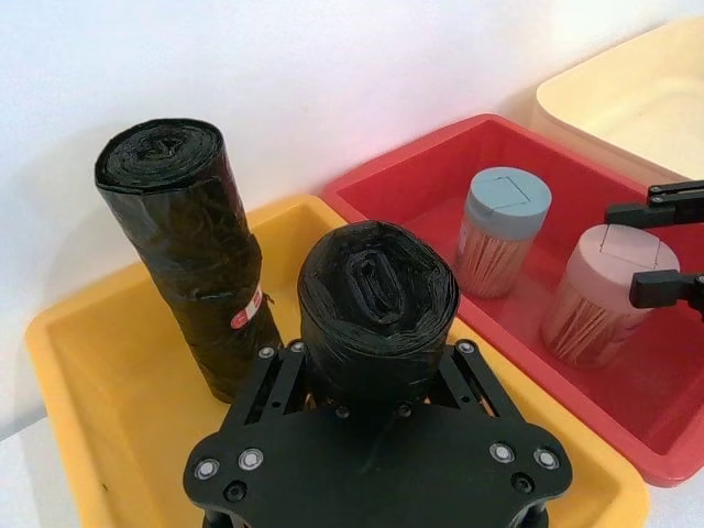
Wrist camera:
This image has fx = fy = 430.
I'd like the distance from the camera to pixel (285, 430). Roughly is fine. About 11 cm
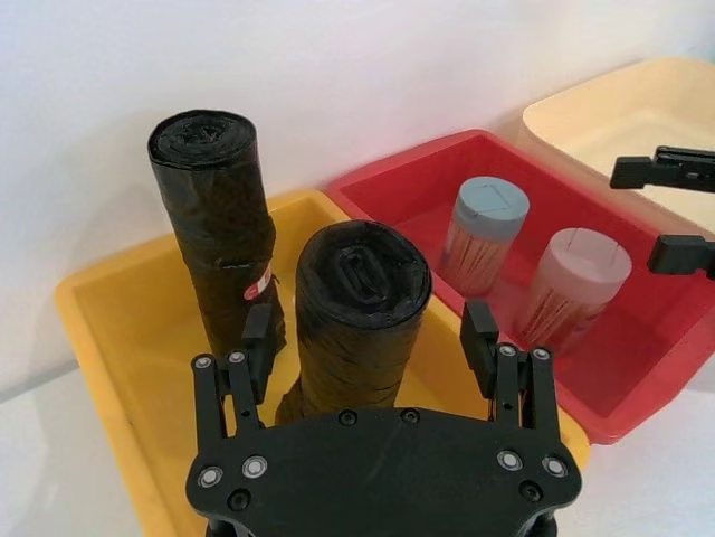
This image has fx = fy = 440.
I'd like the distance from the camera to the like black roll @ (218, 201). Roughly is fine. About 19 cm
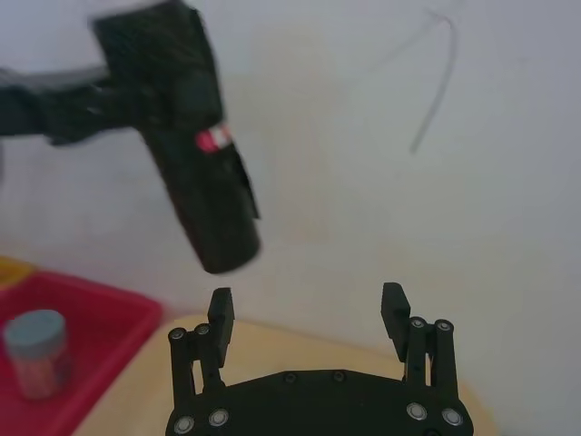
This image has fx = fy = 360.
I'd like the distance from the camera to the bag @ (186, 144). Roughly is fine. About 18 cm
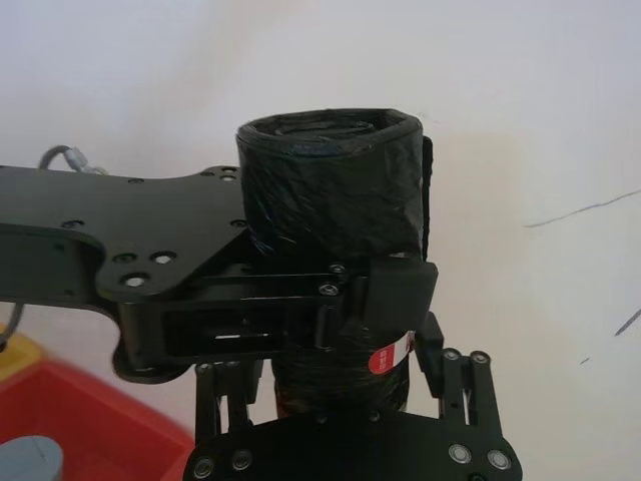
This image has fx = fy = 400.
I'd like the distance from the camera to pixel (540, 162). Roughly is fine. About 19 cm
